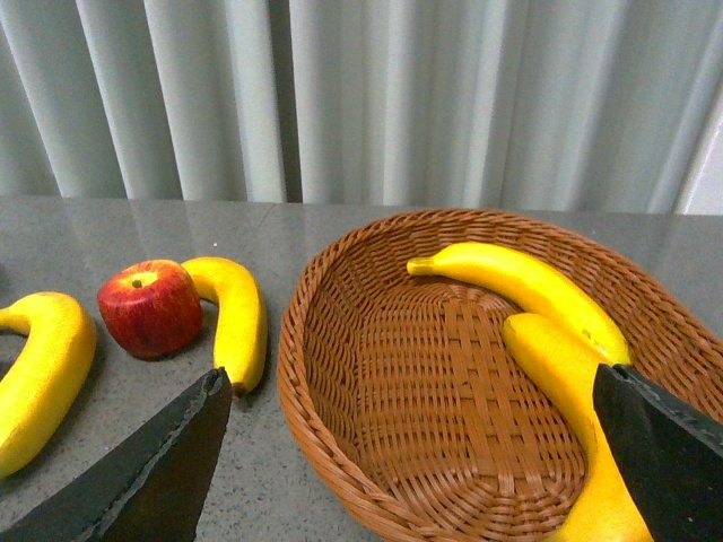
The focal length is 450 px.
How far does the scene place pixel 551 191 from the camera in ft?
2.101

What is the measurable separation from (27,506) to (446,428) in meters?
0.236

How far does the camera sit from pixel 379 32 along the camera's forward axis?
0.541 metres

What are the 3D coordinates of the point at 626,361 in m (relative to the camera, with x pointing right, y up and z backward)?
(0.167, -0.054, -0.281)

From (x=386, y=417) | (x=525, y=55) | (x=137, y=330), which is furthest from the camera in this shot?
(x=525, y=55)

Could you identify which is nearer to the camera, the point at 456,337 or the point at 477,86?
the point at 456,337

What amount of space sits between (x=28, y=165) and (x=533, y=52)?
2.367 ft

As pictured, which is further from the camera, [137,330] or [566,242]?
[566,242]

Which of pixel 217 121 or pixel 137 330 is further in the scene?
pixel 217 121

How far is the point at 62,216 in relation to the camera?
1.911ft

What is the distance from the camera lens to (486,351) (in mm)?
336

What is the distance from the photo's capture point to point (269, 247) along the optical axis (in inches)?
19.99

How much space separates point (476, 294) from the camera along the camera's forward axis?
39.7 cm

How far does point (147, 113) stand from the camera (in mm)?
606

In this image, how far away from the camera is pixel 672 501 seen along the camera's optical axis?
79 millimetres

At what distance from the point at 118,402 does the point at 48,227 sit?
14.30 inches

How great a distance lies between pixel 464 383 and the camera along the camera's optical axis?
1.008 feet

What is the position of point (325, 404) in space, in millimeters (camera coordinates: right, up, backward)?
(-21, -75, -262)

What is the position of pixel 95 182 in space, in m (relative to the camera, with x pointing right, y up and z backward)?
(-0.392, 0.138, -0.655)

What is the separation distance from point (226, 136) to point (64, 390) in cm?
44.8

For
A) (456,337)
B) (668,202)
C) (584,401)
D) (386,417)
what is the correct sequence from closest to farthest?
(584,401) → (386,417) → (456,337) → (668,202)

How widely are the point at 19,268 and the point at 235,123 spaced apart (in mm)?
317

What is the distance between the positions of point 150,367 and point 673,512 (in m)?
0.332
